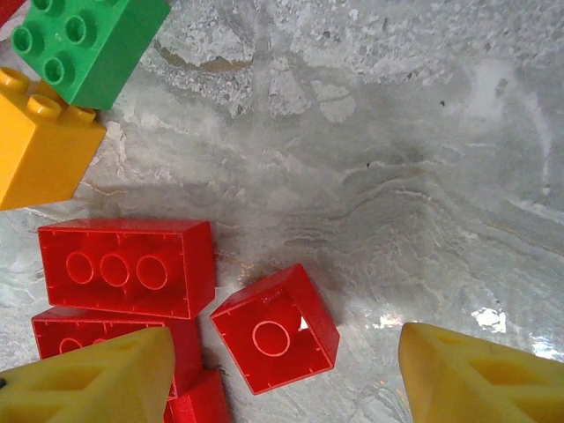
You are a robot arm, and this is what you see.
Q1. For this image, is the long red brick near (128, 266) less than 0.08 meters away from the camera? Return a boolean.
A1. false

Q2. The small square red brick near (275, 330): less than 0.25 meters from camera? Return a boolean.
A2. true

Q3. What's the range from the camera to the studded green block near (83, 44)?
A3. 0.112 meters or so.

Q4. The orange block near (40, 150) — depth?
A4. 0.119 meters, roughly.

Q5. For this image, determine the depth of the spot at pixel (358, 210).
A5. About 0.120 meters from the camera.

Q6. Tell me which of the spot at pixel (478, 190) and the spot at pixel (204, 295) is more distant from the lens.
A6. The farther one is the spot at pixel (204, 295).

